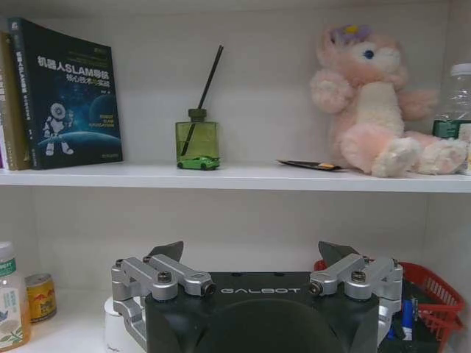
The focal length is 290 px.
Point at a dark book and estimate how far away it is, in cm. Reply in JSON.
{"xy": [68, 93], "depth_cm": 55.8}
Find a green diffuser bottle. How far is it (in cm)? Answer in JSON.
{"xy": [196, 139], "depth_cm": 62.5}
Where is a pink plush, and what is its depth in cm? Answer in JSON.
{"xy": [372, 99], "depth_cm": 49.3}
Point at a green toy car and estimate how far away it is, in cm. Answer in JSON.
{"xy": [199, 162], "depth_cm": 49.8}
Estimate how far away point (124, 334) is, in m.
0.505
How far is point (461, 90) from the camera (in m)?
0.481
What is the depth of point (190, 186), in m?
0.436
